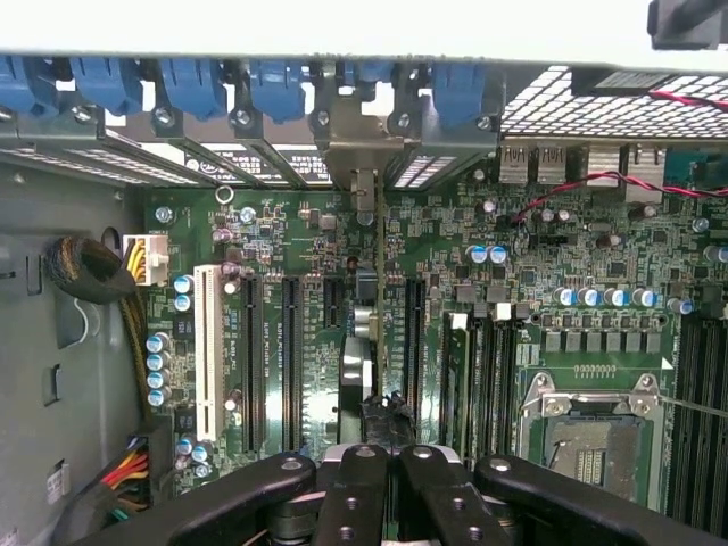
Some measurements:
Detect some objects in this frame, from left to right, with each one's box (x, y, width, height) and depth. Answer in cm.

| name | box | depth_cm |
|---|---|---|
| blue plastic clip | [0, 56, 59, 62] | 9.9 |
| black braided cable bundle | [44, 235, 106, 182] | 16.5 |
| blue plastic clip | [71, 57, 72, 59] | 10.0 |
| white power connector | [123, 234, 46, 53] | 20.8 |
| green motherboard | [146, 176, 582, 335] | 22.6 |
| blue capacitor | [146, 332, 23, 22] | 22.0 |
| blue plastic clip | [159, 58, 69, 63] | 9.9 |
| blue capacitor | [173, 275, 20, 20] | 21.8 |
| blue capacitor | [174, 295, 18, 17] | 21.9 |
| white pci slot | [193, 265, 31, 176] | 21.5 |
| black memory slot | [239, 275, 27, 177] | 22.8 |
| blue plastic clip | [250, 60, 55, 64] | 10.2 |
| black memory slot | [280, 278, 23, 174] | 22.7 |
| black memory slot | [323, 278, 22, 51] | 22.4 |
| black memory slot | [404, 280, 21, 142] | 22.4 |
| blue plastic clip | [432, 63, 54, 64] | 10.1 |
| blue capacitor | [488, 246, 19, 18] | 21.8 |
| black memory slot | [667, 316, 61, 222] | 23.7 |

